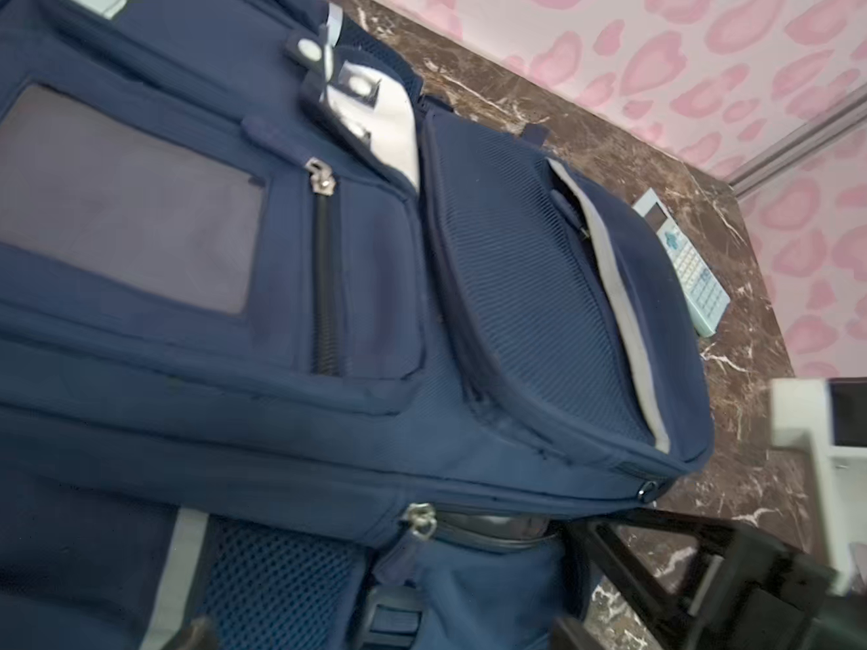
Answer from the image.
Q1. Seen in this image, does the backpack at 161,272 lie left or right of the gripper?
A1. left

Q2. Does forward motion of 10 cm put the gripper's fingertips on the far side of the point level with the backpack at 161,272? Return a boolean.
A2. true

